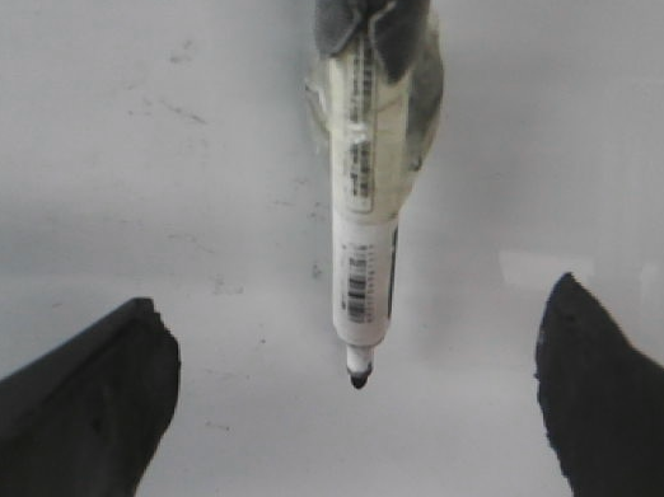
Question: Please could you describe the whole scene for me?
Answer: A white marker with a dark tip points downwards over a pale, whitish surface, with clear tape or plastic wrapped around its upper part. Small dark smudges are scattered on the surface, mostly towards the left. Dark, blurry shapes, probably parts of the gripper, come in from the lower left and lower right.

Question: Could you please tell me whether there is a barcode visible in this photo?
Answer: Yes, there is a barcode visible.

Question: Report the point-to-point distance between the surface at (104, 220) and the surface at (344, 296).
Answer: 0.063 meters.

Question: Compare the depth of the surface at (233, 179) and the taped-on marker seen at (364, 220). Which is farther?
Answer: The surface at (233, 179).

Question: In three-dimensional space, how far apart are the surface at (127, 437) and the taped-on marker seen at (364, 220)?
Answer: 0.057 meters.

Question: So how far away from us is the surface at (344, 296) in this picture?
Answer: 0.141 meters.

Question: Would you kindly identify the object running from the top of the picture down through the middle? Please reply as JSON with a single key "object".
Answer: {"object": "marker pen"}

